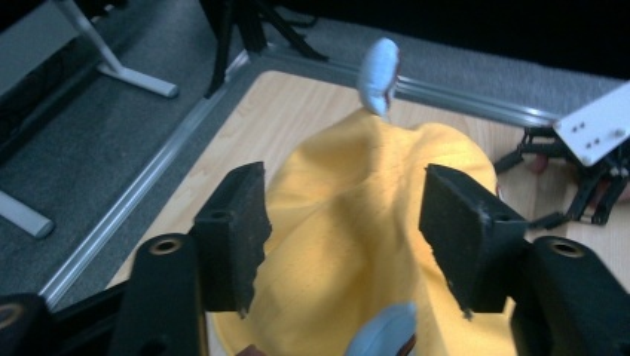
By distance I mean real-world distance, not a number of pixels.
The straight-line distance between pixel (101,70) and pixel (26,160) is 54 centimetres.
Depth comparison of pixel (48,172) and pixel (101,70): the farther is pixel (101,70).
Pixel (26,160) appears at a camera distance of 136 centimetres.
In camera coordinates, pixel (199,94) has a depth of 147 centimetres.
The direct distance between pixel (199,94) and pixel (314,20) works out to 73 centimetres.
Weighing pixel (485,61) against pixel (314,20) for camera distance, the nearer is pixel (485,61).
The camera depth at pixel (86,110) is 149 centimetres.
